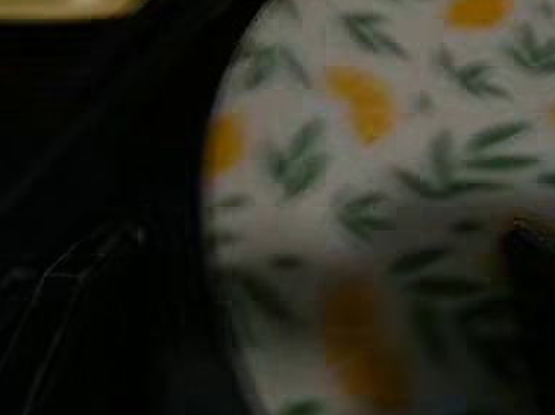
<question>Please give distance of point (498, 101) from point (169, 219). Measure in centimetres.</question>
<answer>7.5 cm</answer>
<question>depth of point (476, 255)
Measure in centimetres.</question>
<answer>11.2 cm</answer>
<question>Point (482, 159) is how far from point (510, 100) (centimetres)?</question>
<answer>1.8 cm</answer>
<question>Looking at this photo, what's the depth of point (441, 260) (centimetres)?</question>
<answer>11.2 cm</answer>
